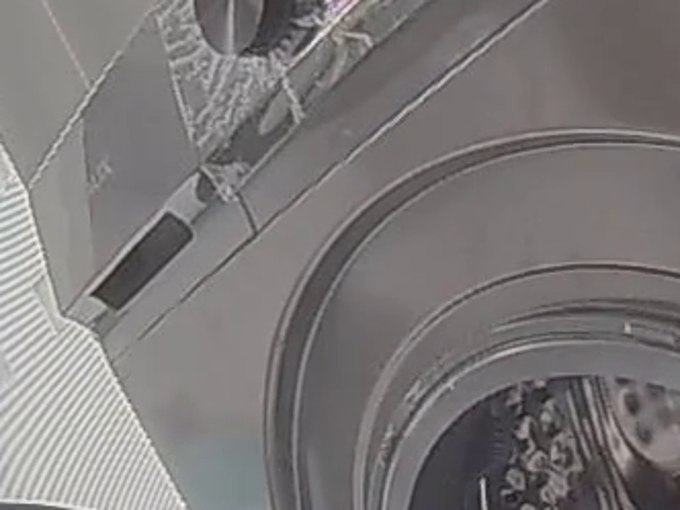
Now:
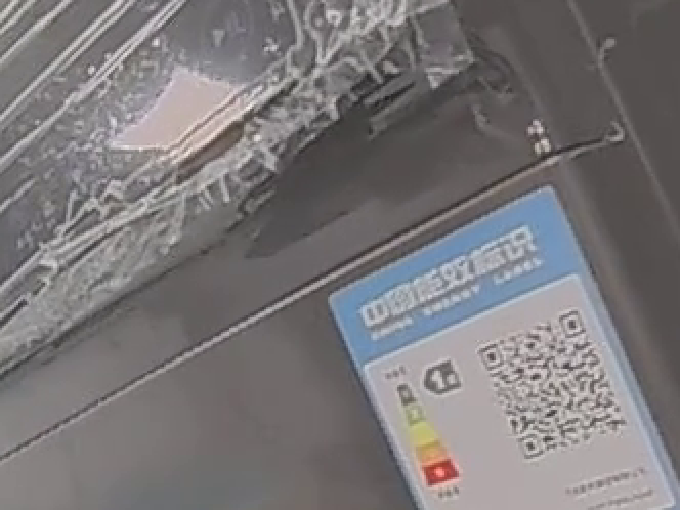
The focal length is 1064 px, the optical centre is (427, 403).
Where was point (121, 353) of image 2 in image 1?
out of view
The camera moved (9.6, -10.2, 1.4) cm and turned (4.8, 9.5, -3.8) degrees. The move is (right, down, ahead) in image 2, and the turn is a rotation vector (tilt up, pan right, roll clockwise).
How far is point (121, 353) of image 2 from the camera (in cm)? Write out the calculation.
Match in image 1: out of view, so can't triangulate
Depth by eye ≈ 30.3 cm
